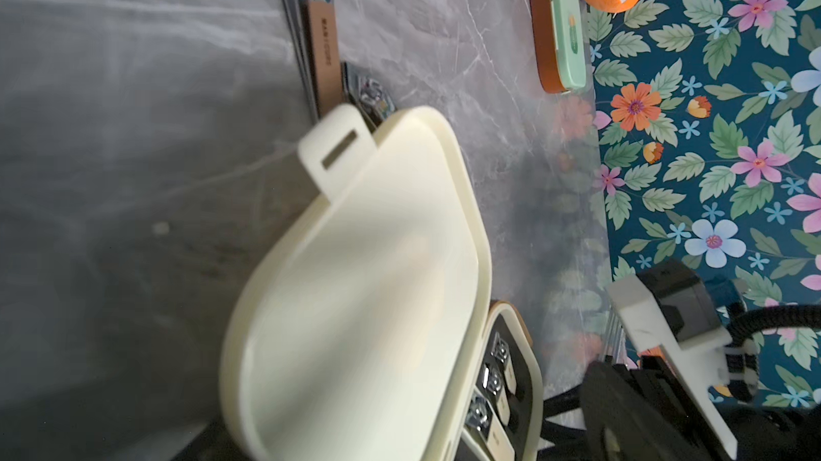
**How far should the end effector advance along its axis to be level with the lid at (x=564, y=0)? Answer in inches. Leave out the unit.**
12.4

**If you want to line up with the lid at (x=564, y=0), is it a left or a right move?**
right

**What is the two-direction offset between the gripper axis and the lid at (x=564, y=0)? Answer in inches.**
4.7 to the right and 3.5 up

